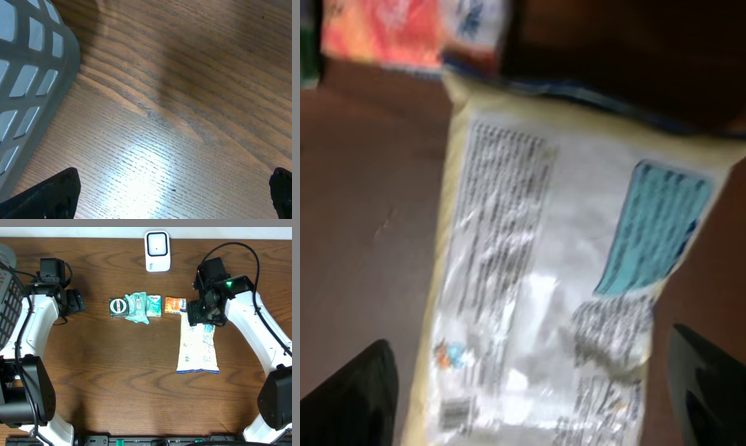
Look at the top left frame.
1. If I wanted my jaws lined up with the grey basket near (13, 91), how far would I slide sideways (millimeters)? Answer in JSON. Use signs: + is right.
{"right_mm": -100}
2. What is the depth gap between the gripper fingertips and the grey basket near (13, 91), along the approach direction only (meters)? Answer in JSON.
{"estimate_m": 0.045}
